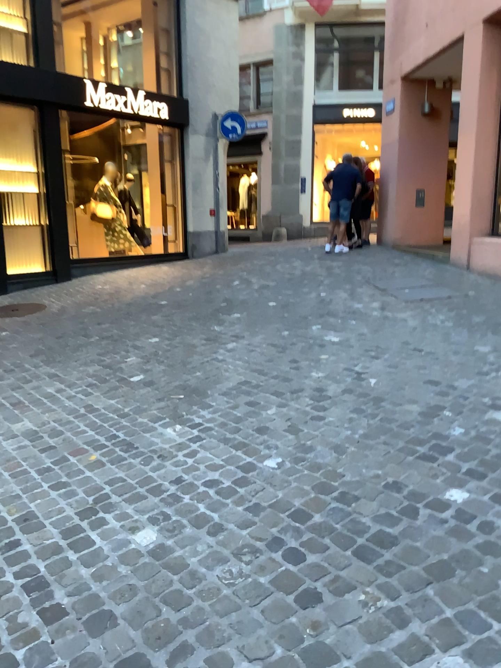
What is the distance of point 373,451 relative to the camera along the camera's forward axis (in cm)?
268

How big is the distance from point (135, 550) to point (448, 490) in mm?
1273

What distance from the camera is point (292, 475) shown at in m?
2.54

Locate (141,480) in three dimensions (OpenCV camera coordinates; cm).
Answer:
(-51, 72, 260)

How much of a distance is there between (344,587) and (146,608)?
0.64 meters

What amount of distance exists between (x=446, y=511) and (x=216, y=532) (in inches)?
35.1

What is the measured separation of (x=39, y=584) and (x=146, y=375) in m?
2.33

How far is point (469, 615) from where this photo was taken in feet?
5.33

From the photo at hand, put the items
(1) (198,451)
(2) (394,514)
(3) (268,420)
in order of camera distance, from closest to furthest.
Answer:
1. (2) (394,514)
2. (1) (198,451)
3. (3) (268,420)

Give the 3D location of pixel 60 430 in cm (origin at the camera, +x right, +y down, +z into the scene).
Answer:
(-112, 61, 329)

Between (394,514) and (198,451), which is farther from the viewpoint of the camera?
(198,451)

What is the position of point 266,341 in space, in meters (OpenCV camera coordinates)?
(0.14, 0.13, 4.81)

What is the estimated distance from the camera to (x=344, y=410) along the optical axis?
10.5ft

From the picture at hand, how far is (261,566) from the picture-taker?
1924 mm

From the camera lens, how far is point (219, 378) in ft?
13.0

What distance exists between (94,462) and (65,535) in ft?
2.12

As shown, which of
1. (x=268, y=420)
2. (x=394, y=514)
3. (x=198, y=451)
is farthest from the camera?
(x=268, y=420)

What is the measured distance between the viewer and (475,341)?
13.9 ft

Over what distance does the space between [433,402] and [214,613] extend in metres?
1.94

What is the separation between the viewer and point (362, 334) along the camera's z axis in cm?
475

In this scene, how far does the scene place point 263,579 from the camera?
1856 millimetres
